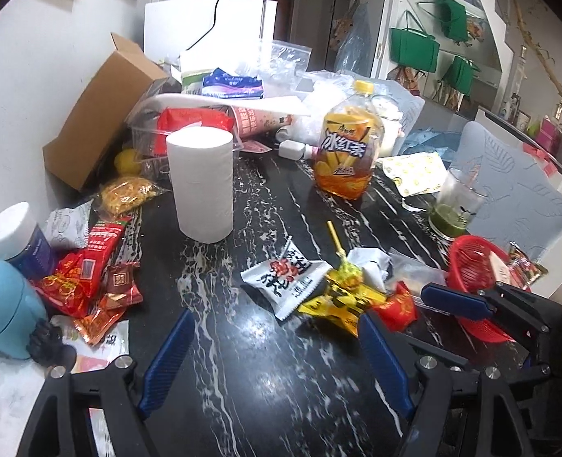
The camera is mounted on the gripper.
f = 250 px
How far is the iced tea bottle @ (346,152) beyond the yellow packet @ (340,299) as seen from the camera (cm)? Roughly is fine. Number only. 15
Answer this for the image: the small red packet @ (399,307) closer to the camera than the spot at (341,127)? Yes
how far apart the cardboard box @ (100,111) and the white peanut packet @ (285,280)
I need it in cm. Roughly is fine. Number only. 36
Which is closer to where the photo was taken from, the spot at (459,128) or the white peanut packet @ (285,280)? white peanut packet @ (285,280)
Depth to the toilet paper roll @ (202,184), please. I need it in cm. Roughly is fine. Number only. 25
